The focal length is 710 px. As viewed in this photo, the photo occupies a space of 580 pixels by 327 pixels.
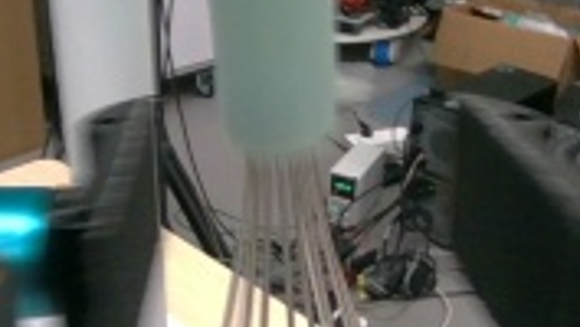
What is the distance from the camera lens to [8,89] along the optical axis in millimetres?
2089

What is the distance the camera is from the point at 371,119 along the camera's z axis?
2.469 metres

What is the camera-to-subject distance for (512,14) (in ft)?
8.728

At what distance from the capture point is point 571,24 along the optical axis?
2.588m

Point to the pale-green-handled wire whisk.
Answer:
(276, 63)

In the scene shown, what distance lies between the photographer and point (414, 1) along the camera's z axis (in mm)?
3285

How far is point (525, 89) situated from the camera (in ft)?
5.861

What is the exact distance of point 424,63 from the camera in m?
3.029

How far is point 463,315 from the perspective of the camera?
5.547ft
